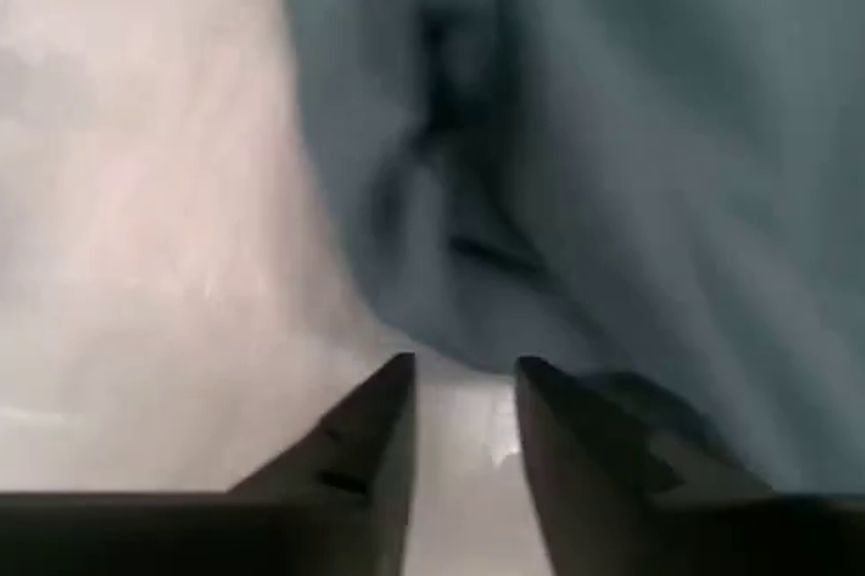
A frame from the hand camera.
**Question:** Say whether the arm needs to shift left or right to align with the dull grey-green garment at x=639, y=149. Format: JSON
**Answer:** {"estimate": "right"}

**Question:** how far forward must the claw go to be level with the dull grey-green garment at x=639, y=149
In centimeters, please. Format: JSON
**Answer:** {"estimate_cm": 5.3}

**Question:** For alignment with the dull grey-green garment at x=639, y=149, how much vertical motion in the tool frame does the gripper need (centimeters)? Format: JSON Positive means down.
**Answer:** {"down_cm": -3.7}

